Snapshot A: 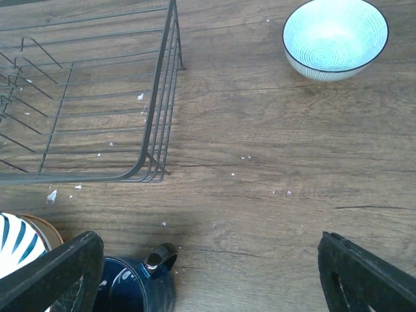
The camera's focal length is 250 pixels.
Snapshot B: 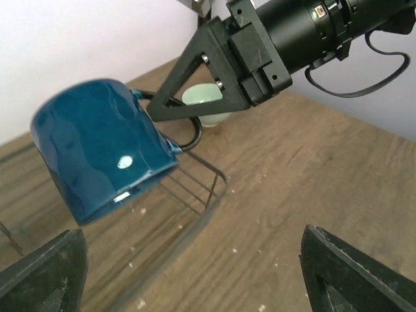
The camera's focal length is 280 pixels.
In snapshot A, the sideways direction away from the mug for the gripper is right.
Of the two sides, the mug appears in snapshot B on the left.
